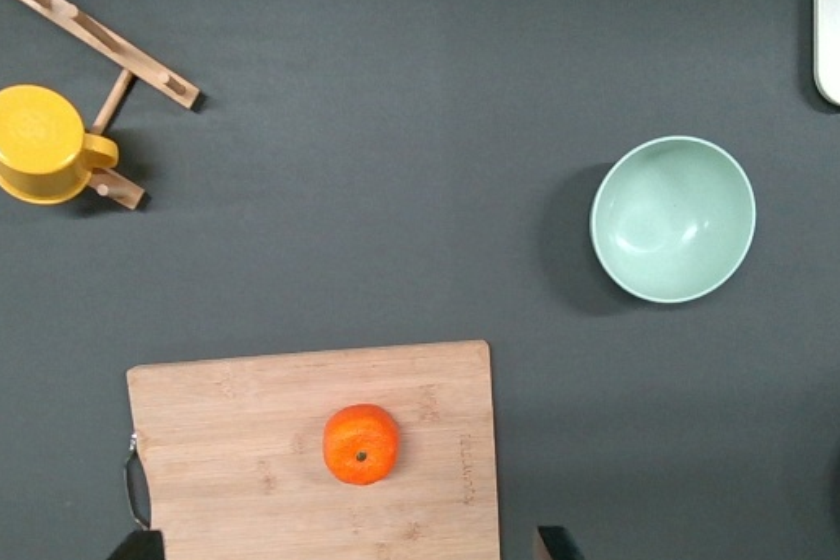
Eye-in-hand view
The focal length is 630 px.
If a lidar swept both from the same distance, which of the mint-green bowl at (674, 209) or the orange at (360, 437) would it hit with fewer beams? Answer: The orange.
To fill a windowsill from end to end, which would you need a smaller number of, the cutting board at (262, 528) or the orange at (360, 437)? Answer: The cutting board.
